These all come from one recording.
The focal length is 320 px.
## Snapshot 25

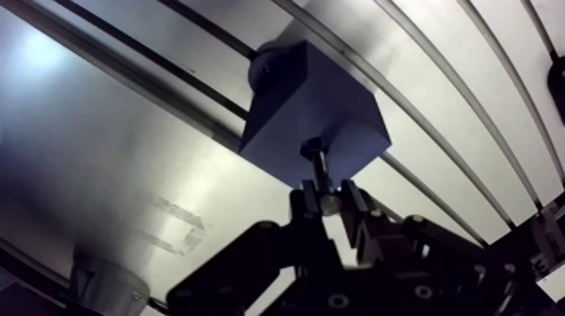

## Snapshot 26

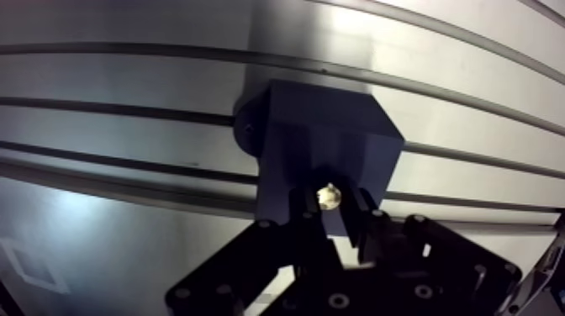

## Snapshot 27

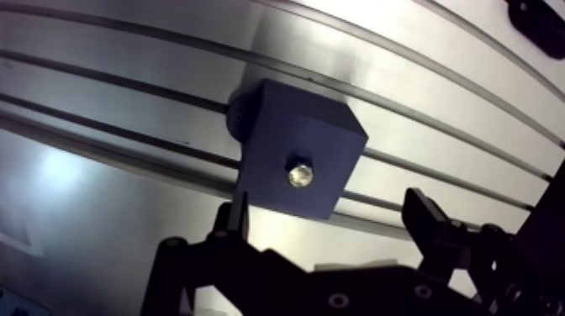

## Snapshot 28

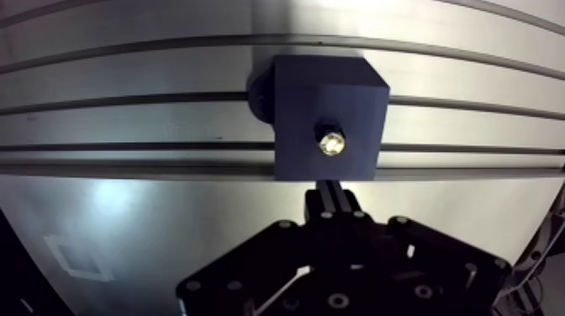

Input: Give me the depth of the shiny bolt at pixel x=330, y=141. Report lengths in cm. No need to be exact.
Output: roughly 20 cm
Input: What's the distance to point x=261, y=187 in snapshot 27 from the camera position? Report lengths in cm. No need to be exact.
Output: roughly 23 cm
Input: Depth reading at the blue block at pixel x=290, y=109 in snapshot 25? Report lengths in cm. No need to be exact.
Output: roughly 19 cm
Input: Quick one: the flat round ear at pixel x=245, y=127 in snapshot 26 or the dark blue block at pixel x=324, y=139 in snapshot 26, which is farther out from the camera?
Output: the flat round ear
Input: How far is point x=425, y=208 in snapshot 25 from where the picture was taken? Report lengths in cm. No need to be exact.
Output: roughly 34 cm
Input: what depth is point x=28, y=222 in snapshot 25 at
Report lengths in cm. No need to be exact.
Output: roughly 42 cm
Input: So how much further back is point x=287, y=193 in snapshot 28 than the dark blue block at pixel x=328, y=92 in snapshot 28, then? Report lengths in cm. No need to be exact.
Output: roughly 12 cm
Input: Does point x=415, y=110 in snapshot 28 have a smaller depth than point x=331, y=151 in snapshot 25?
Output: nope
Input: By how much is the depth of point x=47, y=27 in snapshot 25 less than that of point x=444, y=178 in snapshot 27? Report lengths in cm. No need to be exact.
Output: 9 cm
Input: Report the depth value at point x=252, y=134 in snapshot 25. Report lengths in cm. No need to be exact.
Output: roughly 21 cm
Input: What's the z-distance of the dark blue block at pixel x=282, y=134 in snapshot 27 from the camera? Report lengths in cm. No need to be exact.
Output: roughly 21 cm
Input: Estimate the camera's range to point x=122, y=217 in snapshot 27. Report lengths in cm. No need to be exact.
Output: roughly 32 cm
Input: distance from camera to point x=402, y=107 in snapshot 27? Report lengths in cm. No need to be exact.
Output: roughly 28 cm
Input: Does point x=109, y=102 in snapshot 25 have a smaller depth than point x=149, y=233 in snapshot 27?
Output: yep
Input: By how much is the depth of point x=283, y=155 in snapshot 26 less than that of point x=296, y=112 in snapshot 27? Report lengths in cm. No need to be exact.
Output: 4 cm
